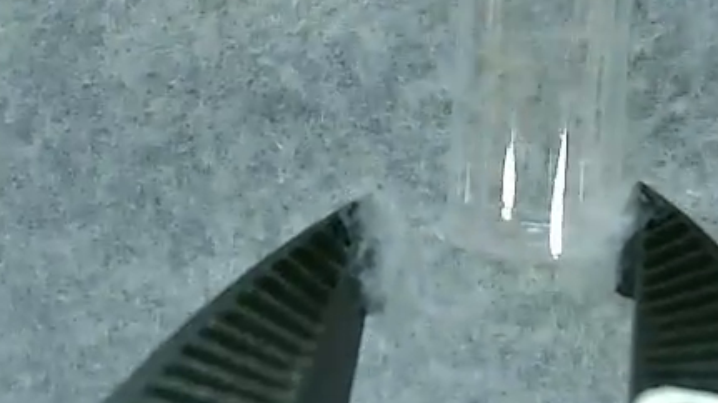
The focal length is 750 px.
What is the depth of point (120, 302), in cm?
23.1
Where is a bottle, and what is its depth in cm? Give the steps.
Position in the image: (537, 192)
Edge pixels: (458, 18), (629, 28)
Apparent size = sqrt((629 - 458)**2 + (28 - 18)**2) = 171 px
Real size ~ 4.6 cm
Distance from the camera = focal length * real size / apparent size = 750 * 4.6 / 171 = 20.2 cm
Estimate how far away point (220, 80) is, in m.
0.223
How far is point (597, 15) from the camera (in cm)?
19.9
